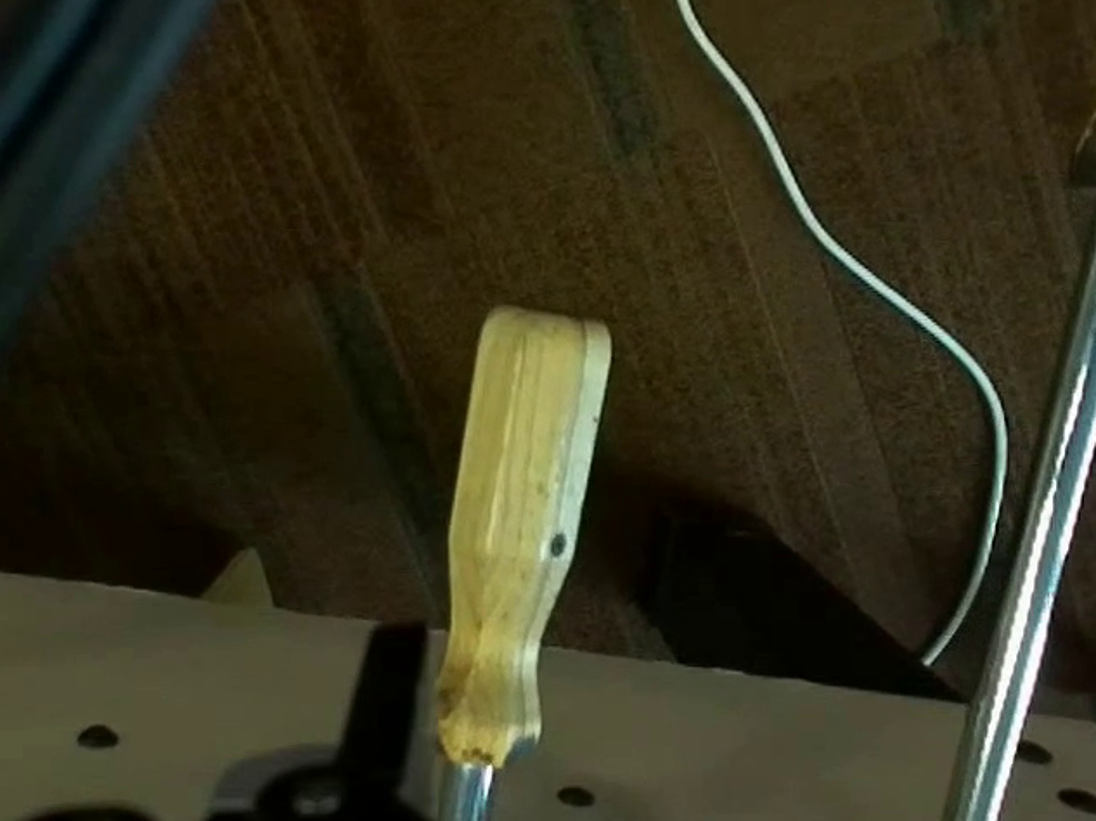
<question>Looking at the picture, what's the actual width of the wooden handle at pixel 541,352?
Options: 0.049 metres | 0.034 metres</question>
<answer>0.034 metres</answer>
